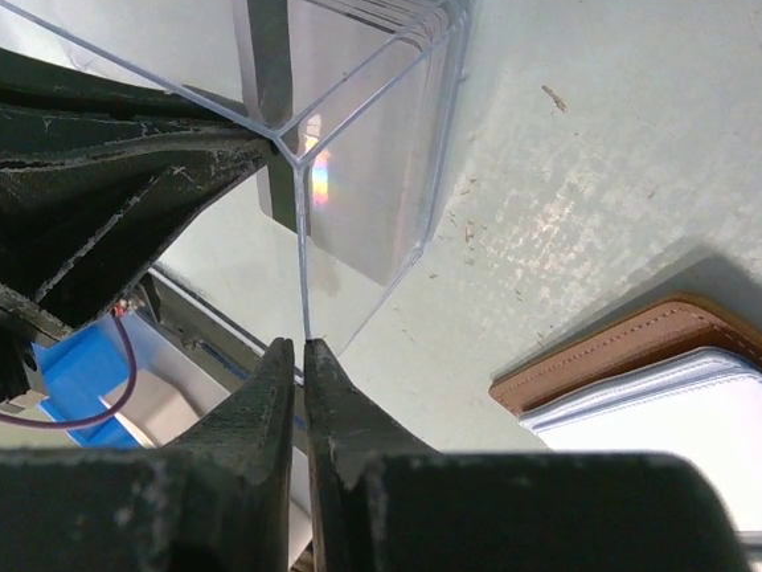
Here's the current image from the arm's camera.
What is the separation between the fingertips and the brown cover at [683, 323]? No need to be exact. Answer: 9cm
